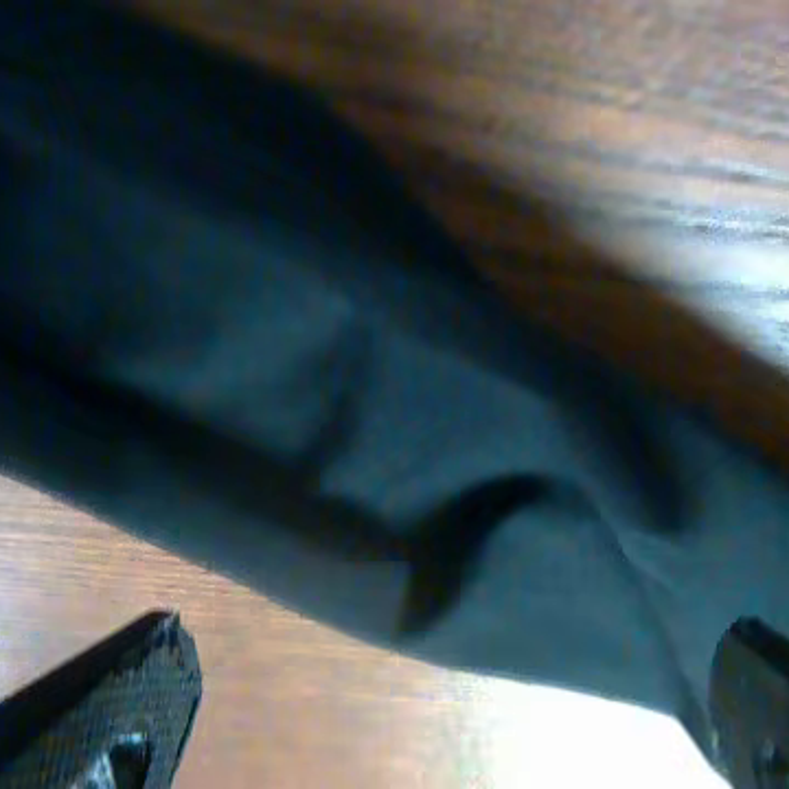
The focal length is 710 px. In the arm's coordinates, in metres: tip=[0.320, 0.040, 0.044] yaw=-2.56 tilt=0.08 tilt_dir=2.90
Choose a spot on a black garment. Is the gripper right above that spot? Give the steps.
Black garment: at (117, 286)
Spot straight below the gripper: (441, 455)
Gap right in the picture ≈ -0.055 m
Gap up in the picture ≈ 0.034 m
Picture right, in the arm's axes = (cos(yaw), sin(yaw)) = (cos(-2.56), sin(-2.56)) = (-0.836, -0.549)
Picture up, in the arm's axes = (-sin(yaw), cos(yaw)) = (0.549, -0.836)
Move = gap right * picture right + gap up * picture up = -0.055 * (-0.836, -0.549) + 0.034 * (0.549, -0.836) = (0.065, 0.002) m
Goal = tip + move = (0.320, 0.040) + (0.065, 0.002) = (0.385, 0.042) m
Length of the move = sqrt(0.065^2 + 0.002^2) = 0.065 m
Lined up (within 0.02 m)? 0.065 >= 0.02, so no
